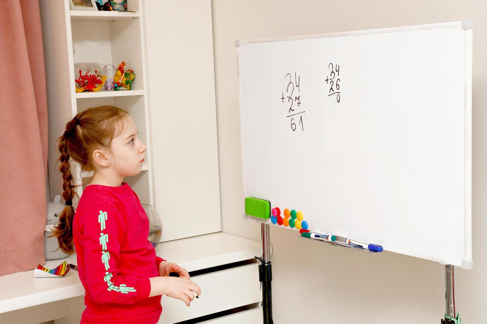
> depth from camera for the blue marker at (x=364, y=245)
It's 217.7 centimeters away.
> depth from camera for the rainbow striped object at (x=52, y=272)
It's 259.4 centimeters away.
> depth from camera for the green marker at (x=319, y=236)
It's 229.4 centimeters away.
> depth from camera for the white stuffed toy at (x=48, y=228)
It's 278.4 centimeters away.
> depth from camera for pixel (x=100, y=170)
It's 222.8 centimeters away.
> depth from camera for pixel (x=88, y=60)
It's 312.6 centimeters away.
